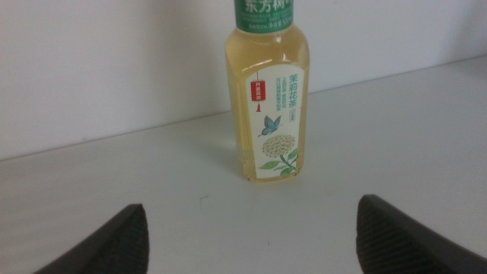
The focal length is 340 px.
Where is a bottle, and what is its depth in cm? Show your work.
Position in the image: (268, 100)
Edge pixels: (230, 91), (307, 91)
Size in the image = 307 - 230 = 77 px
True size ≈ 6.1 cm
Depth = focal length * true size / size in the image = 340 * 6.1 / 77 = 26.9 cm
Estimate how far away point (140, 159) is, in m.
0.371
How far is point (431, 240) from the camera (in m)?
0.085
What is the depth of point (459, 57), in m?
0.444
